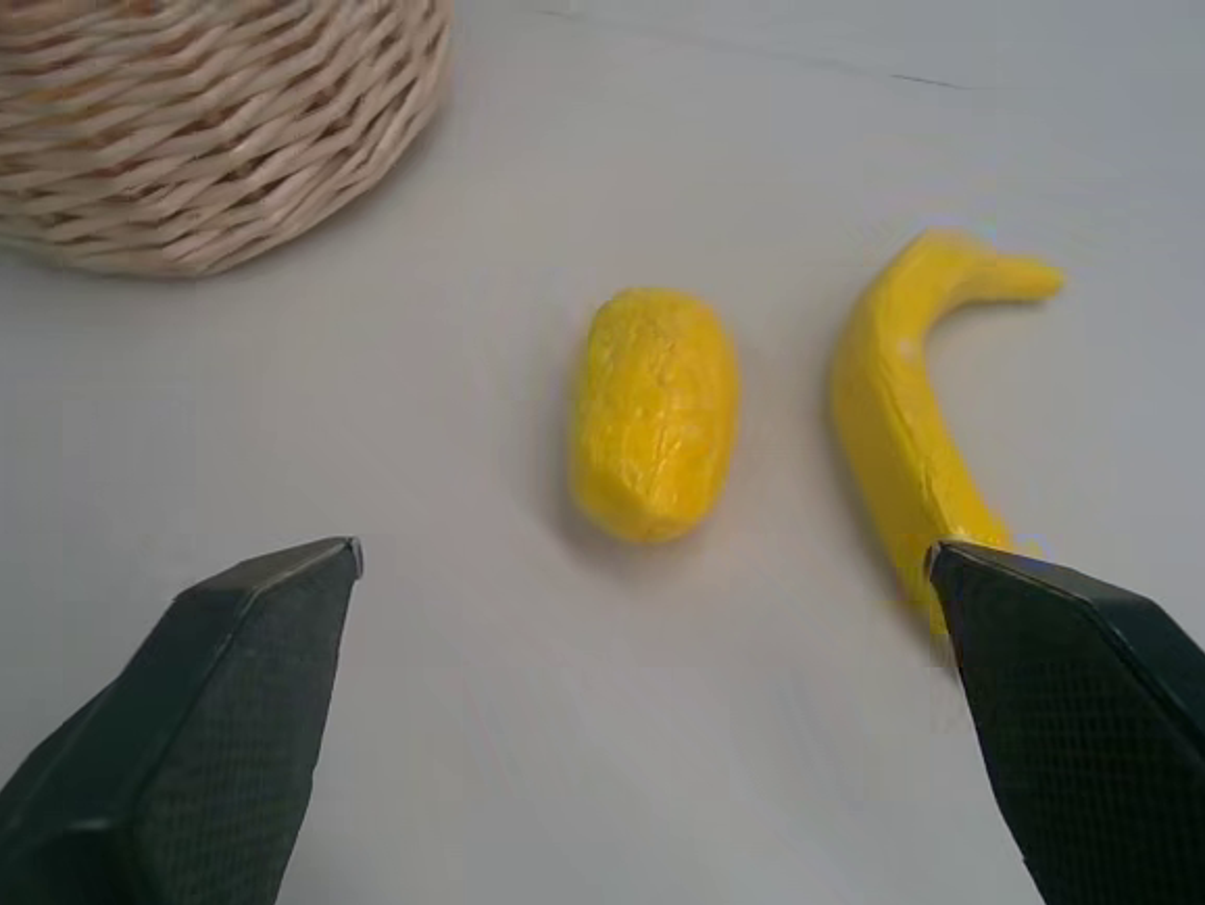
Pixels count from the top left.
Query: If I drew a straight line from the lemon at (659, 374) to the banana at (922, 499), how long would it be in inches?
Result: 2.9
Query: Find the distance between the banana at (922, 499) and the camera. Use inches.
Result: 8.1
Query: depth of the lemon at (659, 374)
Use inches.
Result: 8.4
Query: Ignore everything else; how wide is the lemon at (659, 374) in inches?
Result: 1.7
